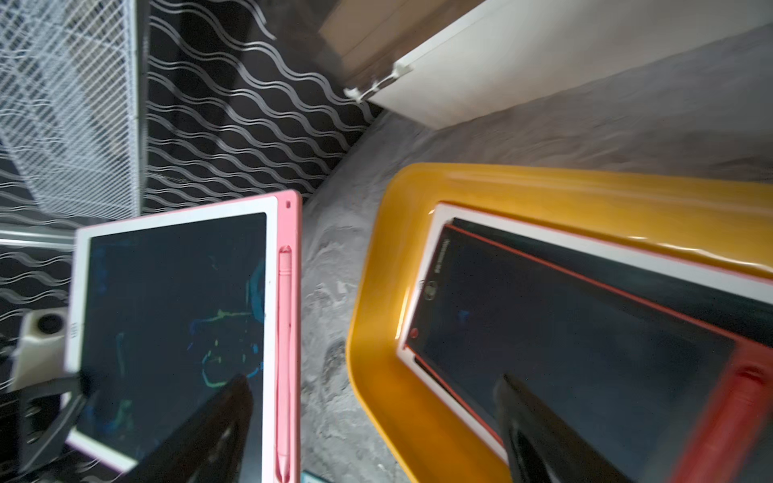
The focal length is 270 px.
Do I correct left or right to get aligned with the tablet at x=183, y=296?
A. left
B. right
A
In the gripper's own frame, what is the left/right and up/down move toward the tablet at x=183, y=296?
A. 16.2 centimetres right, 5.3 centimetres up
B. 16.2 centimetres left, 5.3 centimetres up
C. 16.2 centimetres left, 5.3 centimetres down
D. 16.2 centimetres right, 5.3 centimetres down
C
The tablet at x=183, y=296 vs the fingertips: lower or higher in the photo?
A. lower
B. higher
B
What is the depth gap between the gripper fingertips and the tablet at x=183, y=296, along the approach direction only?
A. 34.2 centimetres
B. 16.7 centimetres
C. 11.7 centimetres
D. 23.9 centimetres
C
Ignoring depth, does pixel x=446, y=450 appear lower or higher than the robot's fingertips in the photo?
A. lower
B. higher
A
